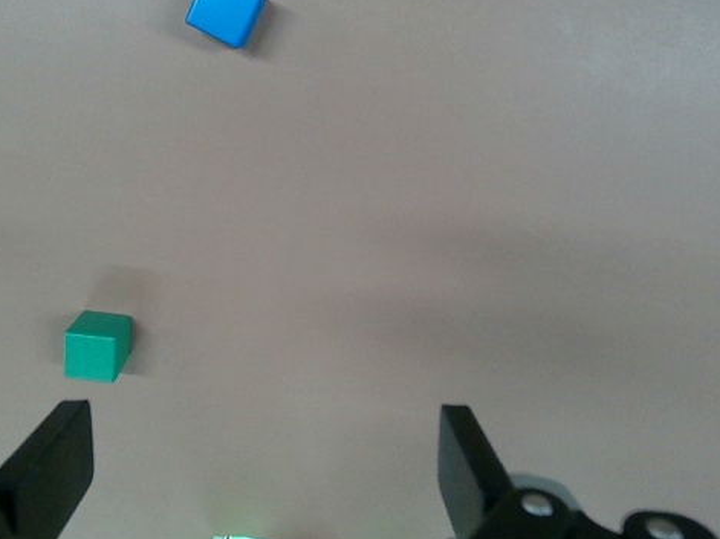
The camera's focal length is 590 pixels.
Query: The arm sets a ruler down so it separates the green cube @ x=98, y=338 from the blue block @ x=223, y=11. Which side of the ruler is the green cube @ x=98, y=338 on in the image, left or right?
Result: Left
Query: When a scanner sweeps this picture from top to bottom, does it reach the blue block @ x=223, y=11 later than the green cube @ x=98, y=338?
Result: No
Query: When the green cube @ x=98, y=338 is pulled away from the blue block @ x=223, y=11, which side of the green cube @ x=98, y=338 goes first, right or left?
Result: Left
